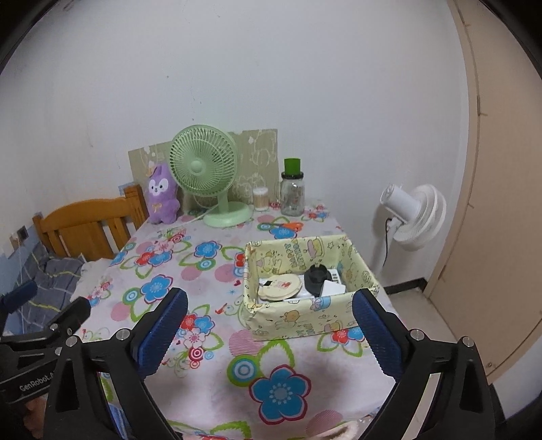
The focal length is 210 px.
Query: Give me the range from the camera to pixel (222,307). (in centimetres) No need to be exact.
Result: 37 centimetres
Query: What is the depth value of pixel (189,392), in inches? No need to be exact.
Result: 9 inches
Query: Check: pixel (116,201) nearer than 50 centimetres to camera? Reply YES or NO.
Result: NO
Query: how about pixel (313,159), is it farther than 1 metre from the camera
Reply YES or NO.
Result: NO
